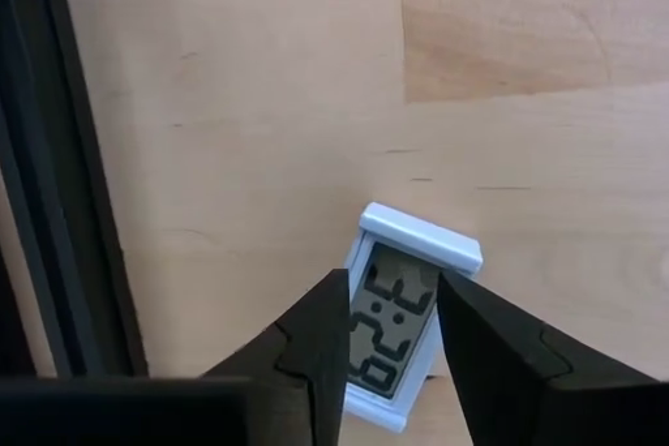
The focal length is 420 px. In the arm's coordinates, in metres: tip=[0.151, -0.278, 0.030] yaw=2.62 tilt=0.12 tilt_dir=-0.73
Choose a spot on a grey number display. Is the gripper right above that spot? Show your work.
Grey number display: pixel (391, 318)
Going straight down, the gripper lands at: (392, 279)
Offset right in the picture ≈ 0.000 m
Offset up in the picture ≈ -0.012 m
Picture right, in the arm's axes = (cos(yaw), sin(yaw)) = (cos(2.62), sin(2.62)) = (-0.867, 0.498)
Picture up, in the arm's axes = (-sin(yaw), cos(yaw)) = (-0.498, -0.867)
Move = offset right × picture right + offset up × picture up = 0.000 × (-0.867, 0.498) + (-0.012) × (-0.498, -0.867) = (0.006, 0.010) m
Target = tip + move = (0.151, -0.278) + (0.006, 0.010) = (0.157, -0.268) m
Distance to move = √(0.006² + 0.010²) = 0.012 m
Lined up (within 0.02 m)? 0.012 < 0.02, so yes
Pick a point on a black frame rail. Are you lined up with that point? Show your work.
Black frame rail: pixel (22, 172)
Going straight down, the gripper lands at: (392, 279)
Offset right in the picture ≈ -0.117 m
Offset up in the picture ≈ 0.024 m
Picture right, in the arm's axes = (cos(yaw), sin(yaw)) = (cos(2.62), sin(2.62)) = (-0.867, 0.498)
Picture up, in the arm's axes = (-sin(yaw), cos(yaw)) = (-0.498, -0.867)
Move = offset right × picture right + offset up × picture up = -0.117 × (-0.867, 0.498) + 0.024 × (-0.498, -0.867) = (0.089, -0.079) m
Target = tip + move = (0.151, -0.278) + (0.089, -0.079) = (0.240, -0.357) m
Distance to move = √(0.089² + (-0.079)²) = 0.119 m
Lined up (within 0.02 m)? 0.119 ≥ 0.02, so no
